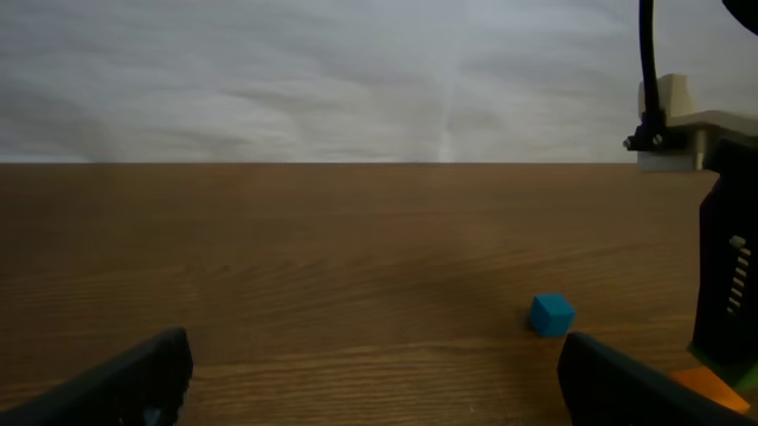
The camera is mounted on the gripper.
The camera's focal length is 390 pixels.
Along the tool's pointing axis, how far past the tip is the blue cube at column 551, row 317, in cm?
19.6
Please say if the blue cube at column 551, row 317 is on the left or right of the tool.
right
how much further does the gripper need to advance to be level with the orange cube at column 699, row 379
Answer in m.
0.105
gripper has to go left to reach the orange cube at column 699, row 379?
No.
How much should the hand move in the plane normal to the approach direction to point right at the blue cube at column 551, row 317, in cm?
14.5 right, then 15.5 down
